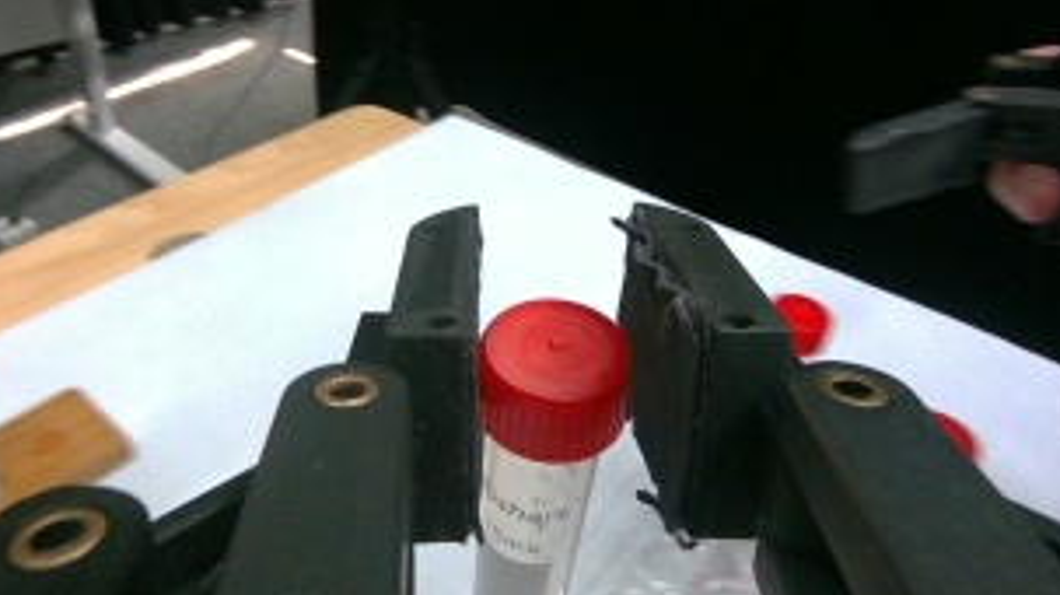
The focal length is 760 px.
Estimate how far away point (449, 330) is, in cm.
7.5
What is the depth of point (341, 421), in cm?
6.5
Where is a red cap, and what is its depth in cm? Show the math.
Position in the image: (557, 358)
Edge pixels: (554, 302), (554, 460)
Span in the image = 460 - 302 = 158 px
True span ≈ 1.8 cm
Distance = focal length · true span / span in the image = 760 · 1.8 / 158 = 8.7 cm
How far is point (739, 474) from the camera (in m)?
0.078
